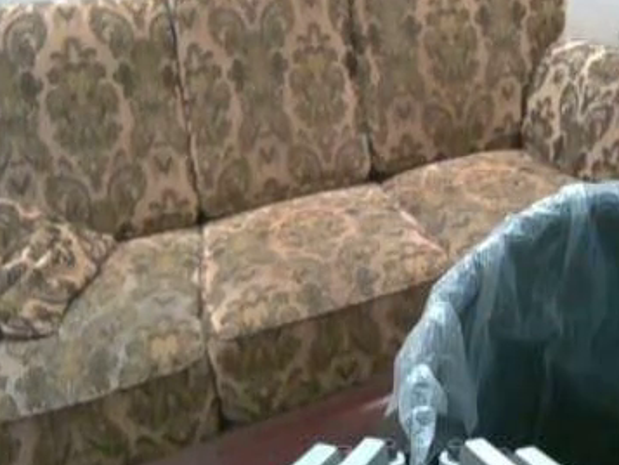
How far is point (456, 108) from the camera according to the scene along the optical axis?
181.1 cm

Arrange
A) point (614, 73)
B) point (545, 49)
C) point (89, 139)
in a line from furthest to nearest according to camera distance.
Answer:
point (545, 49), point (89, 139), point (614, 73)

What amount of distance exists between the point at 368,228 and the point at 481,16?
0.74 meters

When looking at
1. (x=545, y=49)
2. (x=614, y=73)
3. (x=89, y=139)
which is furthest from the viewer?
(x=545, y=49)

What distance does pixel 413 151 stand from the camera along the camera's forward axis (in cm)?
181.1

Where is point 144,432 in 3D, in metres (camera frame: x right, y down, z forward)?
(-0.332, 0.308, 1.208)

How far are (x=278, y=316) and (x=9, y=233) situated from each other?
0.68m

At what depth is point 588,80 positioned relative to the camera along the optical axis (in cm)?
160.8

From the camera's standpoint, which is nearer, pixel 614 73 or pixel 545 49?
pixel 614 73

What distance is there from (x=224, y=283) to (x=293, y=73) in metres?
0.61

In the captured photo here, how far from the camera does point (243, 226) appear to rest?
164.1 cm

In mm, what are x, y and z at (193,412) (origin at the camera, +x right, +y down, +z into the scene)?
(-238, 282, 1221)

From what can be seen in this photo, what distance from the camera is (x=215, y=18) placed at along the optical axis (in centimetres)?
171.6

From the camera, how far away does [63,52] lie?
165.9cm

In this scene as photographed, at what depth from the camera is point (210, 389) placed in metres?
1.22

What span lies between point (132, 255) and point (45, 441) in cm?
49.8

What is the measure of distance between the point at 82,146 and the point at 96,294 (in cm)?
40.1

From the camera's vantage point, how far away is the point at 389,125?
1.80m

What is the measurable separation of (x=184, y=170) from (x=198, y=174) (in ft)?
0.13

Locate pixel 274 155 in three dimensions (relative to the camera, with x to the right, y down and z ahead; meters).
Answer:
(-0.099, -0.178, 1.757)

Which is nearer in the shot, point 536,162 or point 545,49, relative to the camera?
point 536,162

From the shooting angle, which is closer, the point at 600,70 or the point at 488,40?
the point at 600,70

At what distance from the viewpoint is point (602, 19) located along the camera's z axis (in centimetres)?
226.1
